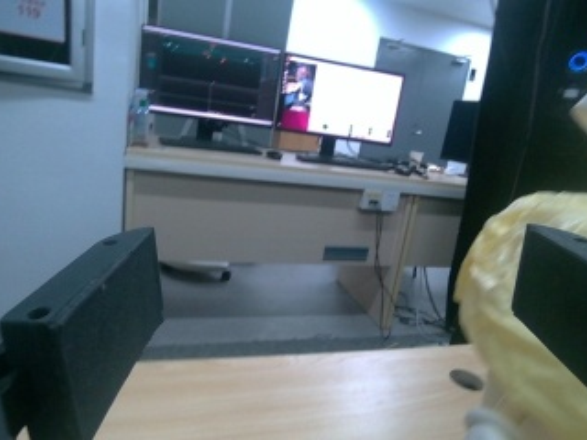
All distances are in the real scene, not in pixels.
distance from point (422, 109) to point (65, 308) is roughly 18 ft
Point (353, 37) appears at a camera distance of 15 ft.
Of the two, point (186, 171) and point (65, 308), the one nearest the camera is point (65, 308).
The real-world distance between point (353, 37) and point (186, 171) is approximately 13 ft.
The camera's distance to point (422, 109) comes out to 17 ft.
